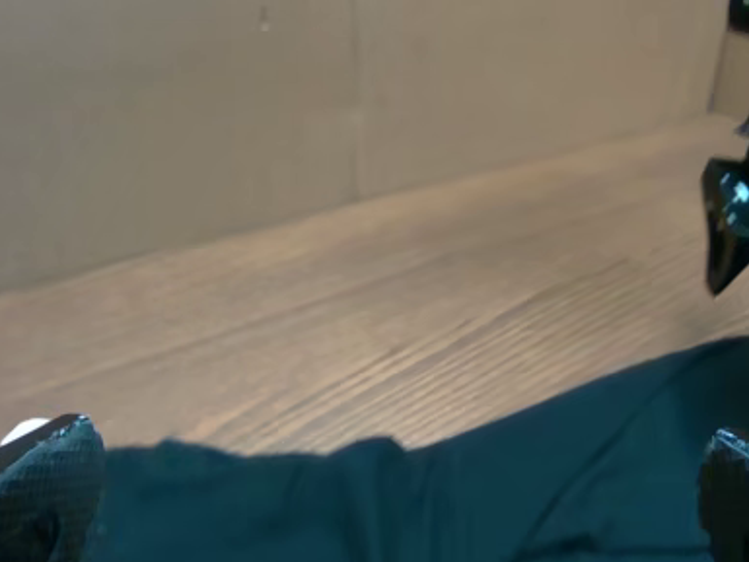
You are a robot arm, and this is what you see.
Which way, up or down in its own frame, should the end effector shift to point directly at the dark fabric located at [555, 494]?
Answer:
The gripper should go down.
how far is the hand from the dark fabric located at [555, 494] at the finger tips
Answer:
34.1 centimetres in a straight line.
